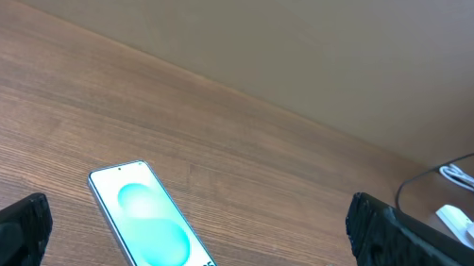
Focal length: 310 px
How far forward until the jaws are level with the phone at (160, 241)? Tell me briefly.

Looks like 11.8 centimeters.

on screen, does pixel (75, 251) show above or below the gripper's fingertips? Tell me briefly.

In the photo, pixel (75, 251) is below the gripper's fingertips.

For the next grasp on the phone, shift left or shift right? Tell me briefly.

Hmm, left.

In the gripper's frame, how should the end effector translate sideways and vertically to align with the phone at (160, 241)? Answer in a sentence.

The gripper should go 3.7 centimeters left and 16.1 centimeters down.

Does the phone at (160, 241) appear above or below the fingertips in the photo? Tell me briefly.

The phone at (160, 241) appears below the fingertips in the photo.

